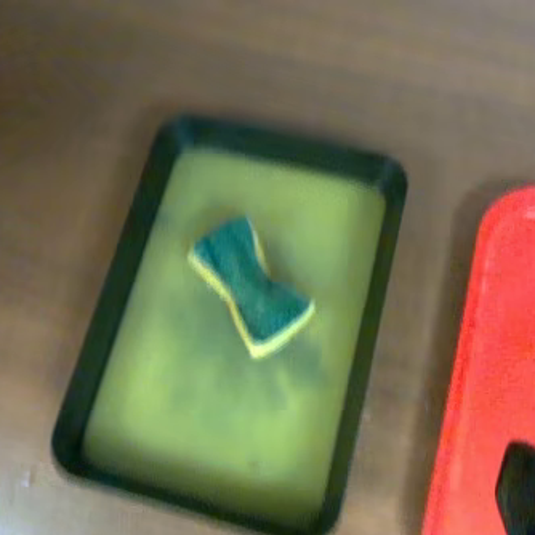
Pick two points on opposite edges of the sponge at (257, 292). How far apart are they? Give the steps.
Actual size ≈ 9.3 cm
Edge pixels: (216, 230), (289, 339)
Apparent size = √((289 − 216)² + (339 − 230)²) = 131 px
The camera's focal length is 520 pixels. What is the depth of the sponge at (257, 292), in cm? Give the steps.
Distance from the camera = focal length × actual size / apparent size = 520 × 9.3 / 131 = 36.9 cm
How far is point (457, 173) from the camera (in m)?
0.411
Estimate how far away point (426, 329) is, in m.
0.378
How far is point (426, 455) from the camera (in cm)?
35.5
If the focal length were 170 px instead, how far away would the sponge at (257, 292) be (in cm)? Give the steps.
Distance from the camera = focal length × actual size / apparent size = 170 × 9.3 / 131 = 12.1 cm
